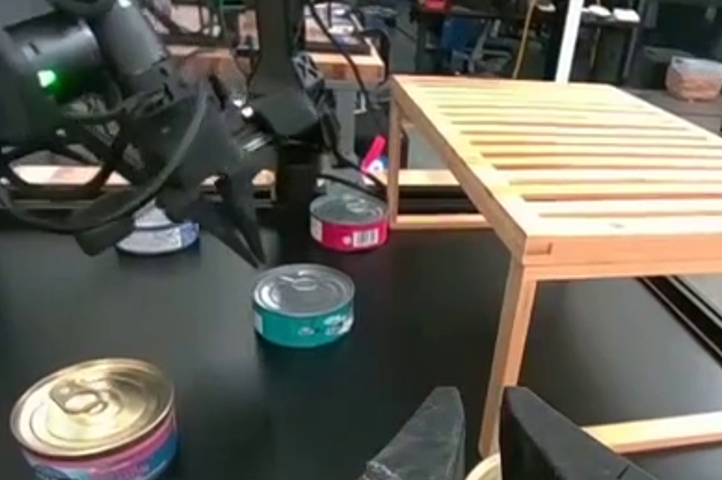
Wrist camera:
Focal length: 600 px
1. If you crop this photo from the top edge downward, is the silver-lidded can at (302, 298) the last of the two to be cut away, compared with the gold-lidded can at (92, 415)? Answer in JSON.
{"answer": "no"}
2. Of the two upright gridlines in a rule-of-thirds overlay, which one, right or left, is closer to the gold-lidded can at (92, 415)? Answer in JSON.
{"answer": "left"}
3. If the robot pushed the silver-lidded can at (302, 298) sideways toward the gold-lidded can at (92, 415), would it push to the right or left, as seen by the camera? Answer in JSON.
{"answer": "left"}
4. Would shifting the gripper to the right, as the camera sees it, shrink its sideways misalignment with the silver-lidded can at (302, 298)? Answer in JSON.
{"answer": "no"}
